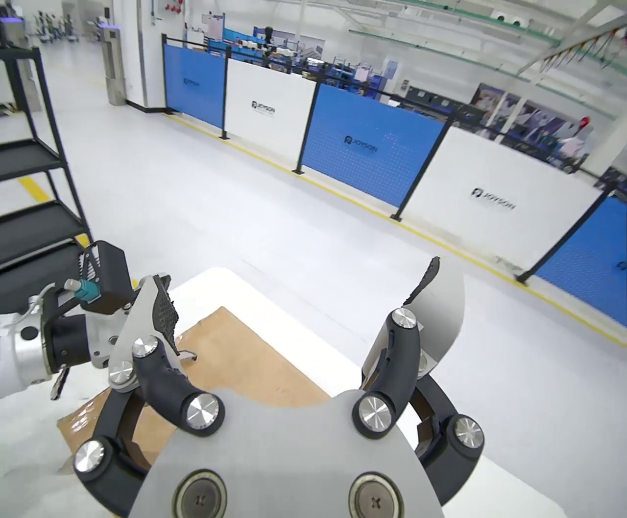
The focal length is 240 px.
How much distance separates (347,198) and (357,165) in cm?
40.6

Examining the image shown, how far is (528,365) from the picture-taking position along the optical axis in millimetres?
1526

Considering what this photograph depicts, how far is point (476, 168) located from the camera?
84.99 inches

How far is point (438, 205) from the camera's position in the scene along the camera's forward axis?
2489 mm

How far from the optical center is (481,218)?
2.32 metres

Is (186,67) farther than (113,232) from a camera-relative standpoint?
Yes

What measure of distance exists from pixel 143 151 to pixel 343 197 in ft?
7.36

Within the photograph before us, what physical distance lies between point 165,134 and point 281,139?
4.752 feet

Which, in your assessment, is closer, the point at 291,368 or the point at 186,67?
the point at 291,368

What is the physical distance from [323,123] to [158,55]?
8.732 feet

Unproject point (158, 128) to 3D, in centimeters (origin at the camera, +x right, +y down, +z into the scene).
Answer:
(-182.2, -165.5, 307.2)

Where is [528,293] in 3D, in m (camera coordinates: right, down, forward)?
(2.435, 0.415, 2.276)

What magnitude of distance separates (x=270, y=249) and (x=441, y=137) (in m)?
2.02

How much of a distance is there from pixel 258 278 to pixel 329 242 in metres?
0.77

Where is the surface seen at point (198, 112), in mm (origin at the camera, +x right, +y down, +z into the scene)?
(-1478, -2103, 3472)

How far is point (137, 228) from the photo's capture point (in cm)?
162.7

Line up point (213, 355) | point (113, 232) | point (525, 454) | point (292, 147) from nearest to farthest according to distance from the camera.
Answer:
point (213, 355), point (525, 454), point (113, 232), point (292, 147)

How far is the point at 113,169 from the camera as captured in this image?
2.06 metres

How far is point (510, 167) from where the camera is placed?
201.1cm

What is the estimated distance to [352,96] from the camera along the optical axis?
2.44m

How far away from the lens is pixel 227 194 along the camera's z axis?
7.300ft

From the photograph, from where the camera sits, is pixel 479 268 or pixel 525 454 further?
pixel 479 268

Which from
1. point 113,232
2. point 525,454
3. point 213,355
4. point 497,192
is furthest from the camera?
point 497,192
